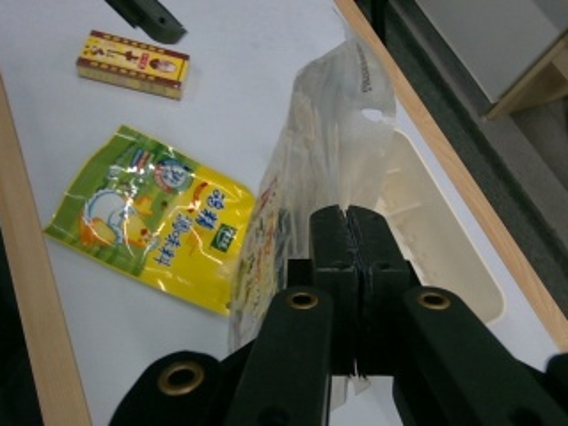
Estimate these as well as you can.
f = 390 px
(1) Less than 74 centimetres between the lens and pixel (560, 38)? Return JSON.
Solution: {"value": false}
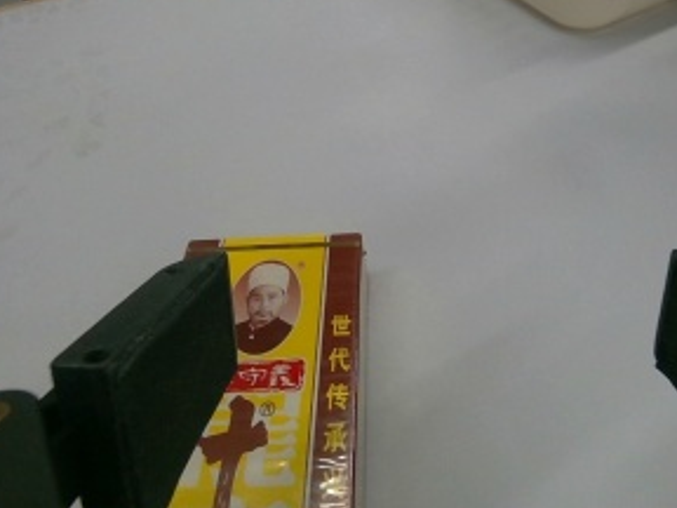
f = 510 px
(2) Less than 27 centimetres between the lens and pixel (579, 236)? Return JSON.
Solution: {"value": true}
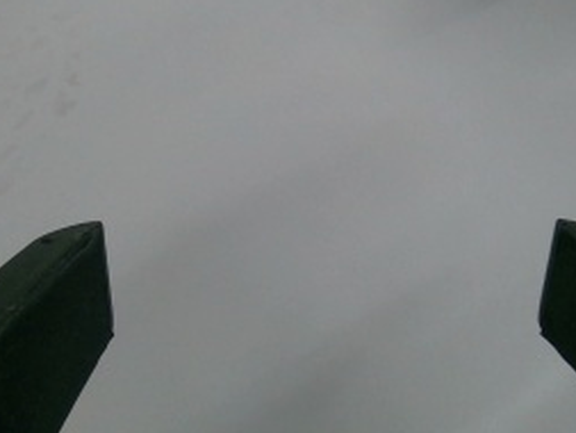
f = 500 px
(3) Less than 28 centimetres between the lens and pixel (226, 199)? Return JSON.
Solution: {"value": true}
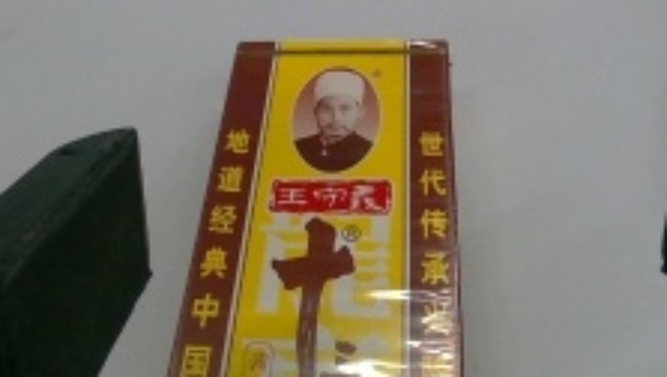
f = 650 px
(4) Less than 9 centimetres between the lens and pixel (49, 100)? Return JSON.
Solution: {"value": false}
